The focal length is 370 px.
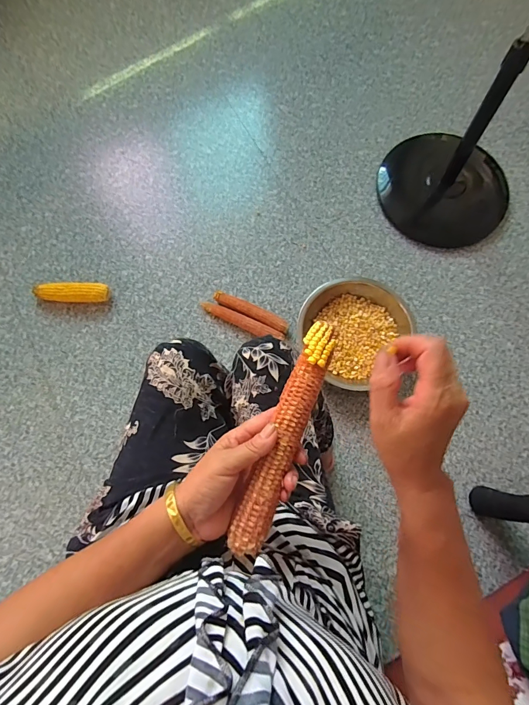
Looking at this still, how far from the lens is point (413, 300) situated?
3.233 ft

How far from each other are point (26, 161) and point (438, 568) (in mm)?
1396

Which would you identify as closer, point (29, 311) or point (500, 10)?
point (29, 311)

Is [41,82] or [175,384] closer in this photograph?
[175,384]

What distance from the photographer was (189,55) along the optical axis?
1.237 metres

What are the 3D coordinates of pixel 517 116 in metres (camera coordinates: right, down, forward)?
(0.803, -0.751, 1.165)

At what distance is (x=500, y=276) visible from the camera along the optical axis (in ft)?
3.297

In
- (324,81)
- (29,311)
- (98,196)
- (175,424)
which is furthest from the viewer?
(324,81)

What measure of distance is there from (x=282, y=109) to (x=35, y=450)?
1.214 m

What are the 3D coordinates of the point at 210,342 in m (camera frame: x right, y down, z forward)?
(-0.138, -0.025, 0.947)

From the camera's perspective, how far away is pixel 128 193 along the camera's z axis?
107.4cm

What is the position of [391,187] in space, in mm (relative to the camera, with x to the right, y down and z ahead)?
(415, -537, 1193)

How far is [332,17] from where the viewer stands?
1.273 metres

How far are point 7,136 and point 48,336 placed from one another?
711 mm

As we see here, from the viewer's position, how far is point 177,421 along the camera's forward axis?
0.503 metres

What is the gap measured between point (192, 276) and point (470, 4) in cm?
137.9

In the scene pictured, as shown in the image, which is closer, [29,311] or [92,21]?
[29,311]

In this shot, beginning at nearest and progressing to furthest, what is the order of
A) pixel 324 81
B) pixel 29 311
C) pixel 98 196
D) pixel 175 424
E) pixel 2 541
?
pixel 175 424 → pixel 2 541 → pixel 29 311 → pixel 98 196 → pixel 324 81

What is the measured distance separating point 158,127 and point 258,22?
56.0 centimetres

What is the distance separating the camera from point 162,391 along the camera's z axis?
0.516 metres

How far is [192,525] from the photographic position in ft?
1.002

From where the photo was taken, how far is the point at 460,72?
119.7 cm

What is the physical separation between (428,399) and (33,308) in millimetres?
1022
